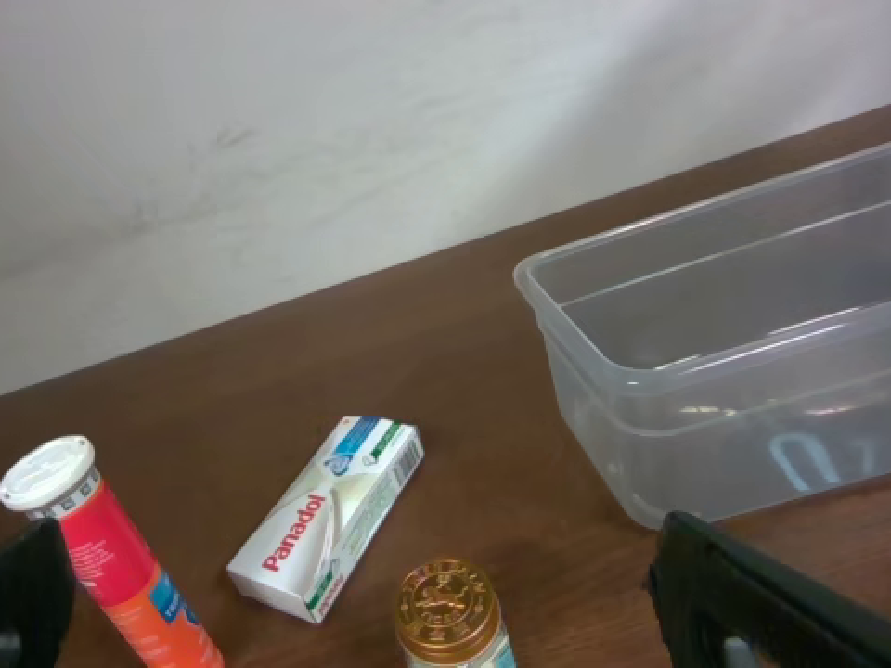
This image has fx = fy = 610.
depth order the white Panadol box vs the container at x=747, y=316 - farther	the container
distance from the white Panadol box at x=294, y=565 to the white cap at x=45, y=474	13cm
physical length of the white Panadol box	12cm
